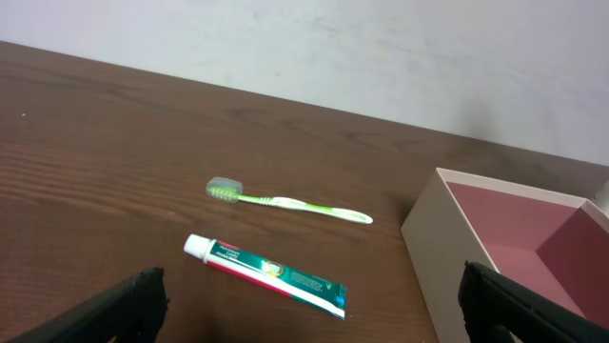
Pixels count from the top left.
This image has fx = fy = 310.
How far should I advance the hand so its fingertips are level with the flat toothpaste tube @ <267, 274>? Measure in inches. A rough figure will do. Leave out the unit. -> 5
left or right to line up w/ the flat toothpaste tube @ <267, 274>? -> left
